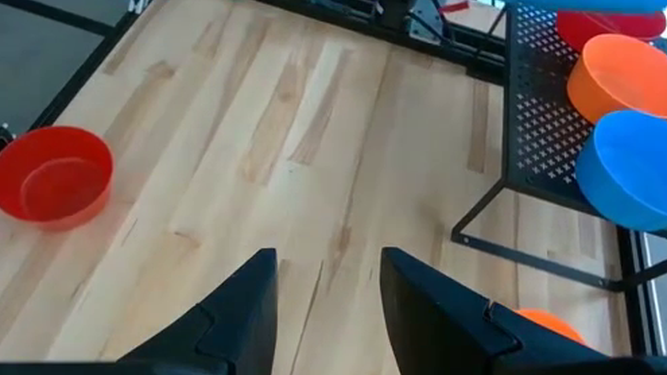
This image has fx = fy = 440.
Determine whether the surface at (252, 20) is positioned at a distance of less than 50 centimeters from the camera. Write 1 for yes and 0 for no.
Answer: 0
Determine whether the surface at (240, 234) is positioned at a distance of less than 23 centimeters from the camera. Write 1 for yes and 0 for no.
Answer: 0
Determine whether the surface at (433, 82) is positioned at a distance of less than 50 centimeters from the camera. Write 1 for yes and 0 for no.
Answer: 0
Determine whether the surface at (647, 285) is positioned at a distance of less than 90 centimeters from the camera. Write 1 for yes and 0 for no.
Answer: 1
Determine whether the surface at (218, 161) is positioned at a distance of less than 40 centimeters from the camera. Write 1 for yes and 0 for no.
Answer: 0
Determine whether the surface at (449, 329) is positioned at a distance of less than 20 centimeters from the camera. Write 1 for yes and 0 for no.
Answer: 1
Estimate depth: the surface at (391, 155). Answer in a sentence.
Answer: The depth is 59.2 centimeters.
